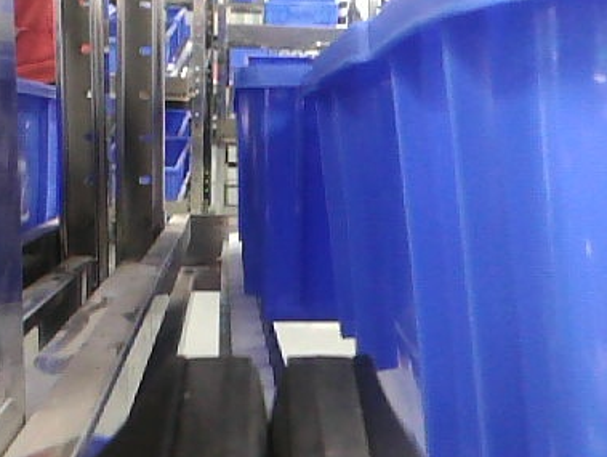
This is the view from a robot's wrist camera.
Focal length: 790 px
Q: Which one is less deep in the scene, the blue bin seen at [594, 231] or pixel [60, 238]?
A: the blue bin seen at [594, 231]
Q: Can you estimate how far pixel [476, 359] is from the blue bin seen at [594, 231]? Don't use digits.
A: five centimetres
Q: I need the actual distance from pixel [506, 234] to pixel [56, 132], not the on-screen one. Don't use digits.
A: seventy centimetres
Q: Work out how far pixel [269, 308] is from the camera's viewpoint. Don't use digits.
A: fifty-three centimetres
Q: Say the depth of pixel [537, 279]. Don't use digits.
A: seventeen centimetres
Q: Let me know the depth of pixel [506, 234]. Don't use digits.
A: eighteen centimetres
